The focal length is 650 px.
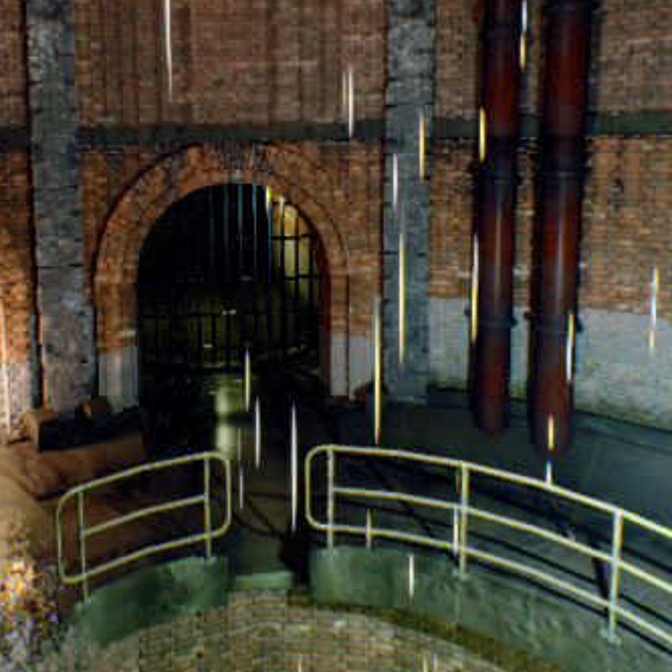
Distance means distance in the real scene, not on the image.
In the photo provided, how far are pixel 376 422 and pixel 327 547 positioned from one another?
2.96m

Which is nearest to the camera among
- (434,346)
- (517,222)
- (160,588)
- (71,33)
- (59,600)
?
(59,600)

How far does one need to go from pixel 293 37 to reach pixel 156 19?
217cm

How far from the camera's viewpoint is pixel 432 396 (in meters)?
11.1

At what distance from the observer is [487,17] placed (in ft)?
29.0

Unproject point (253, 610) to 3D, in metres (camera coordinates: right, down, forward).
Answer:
(-1.10, 3.29, 8.66)

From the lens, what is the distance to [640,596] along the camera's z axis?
7829 mm

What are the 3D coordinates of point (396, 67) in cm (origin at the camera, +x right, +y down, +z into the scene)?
(92, -410, 957)

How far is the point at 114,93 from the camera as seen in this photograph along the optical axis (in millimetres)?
8962

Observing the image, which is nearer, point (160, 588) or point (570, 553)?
point (160, 588)

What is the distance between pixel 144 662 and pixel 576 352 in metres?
7.11

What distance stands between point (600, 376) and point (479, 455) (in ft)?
6.71

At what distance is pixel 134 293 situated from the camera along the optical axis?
33.0ft

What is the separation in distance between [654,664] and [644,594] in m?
0.84

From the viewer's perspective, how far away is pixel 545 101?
8.92m

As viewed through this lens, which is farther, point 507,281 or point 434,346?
point 434,346

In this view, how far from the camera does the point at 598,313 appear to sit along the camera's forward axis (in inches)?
394

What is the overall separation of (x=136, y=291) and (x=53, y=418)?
95.4 inches

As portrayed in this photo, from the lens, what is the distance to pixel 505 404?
10.5 meters

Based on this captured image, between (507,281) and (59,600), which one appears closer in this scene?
(59,600)

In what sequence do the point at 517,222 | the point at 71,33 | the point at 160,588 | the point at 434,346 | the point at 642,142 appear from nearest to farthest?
the point at 160,588
the point at 71,33
the point at 642,142
the point at 517,222
the point at 434,346

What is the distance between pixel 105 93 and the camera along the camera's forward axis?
890 centimetres

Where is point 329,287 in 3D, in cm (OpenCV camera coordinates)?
(-15, -87, 1098)
